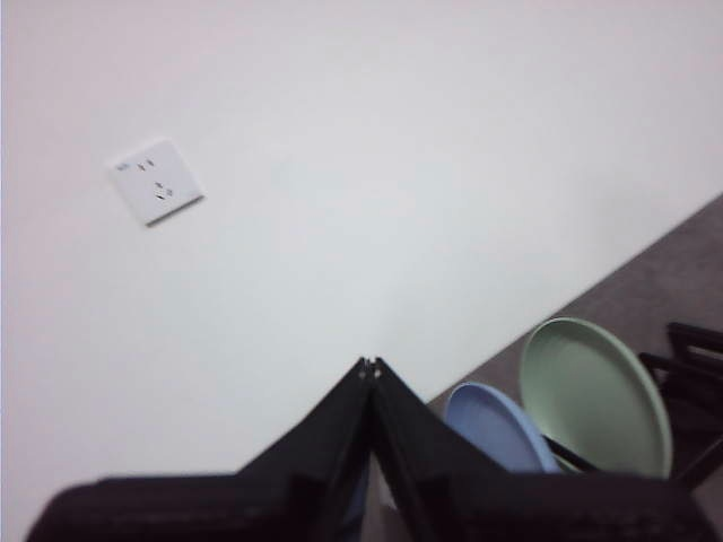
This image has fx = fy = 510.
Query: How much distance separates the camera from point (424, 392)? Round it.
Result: Close to 35 in.
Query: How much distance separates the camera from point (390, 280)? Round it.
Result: Close to 33 in.
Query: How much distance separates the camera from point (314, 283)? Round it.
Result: Close to 32 in.
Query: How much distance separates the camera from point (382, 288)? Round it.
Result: Close to 33 in.
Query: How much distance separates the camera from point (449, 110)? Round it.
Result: Close to 33 in.
